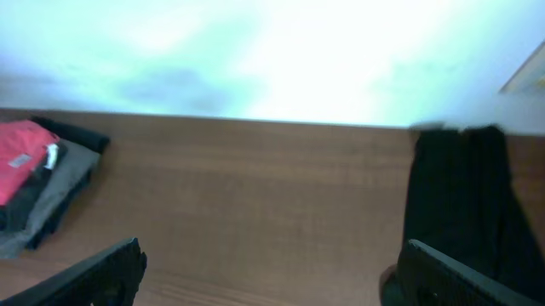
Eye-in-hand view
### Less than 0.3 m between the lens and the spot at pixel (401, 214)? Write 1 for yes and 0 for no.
0

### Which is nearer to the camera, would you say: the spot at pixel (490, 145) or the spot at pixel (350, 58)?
the spot at pixel (350, 58)

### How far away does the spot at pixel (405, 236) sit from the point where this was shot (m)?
roughly 0.518 m

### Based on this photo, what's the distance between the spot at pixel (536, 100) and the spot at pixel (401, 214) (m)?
roughly 0.320 m

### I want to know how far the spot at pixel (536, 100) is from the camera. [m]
roughly 0.504 m

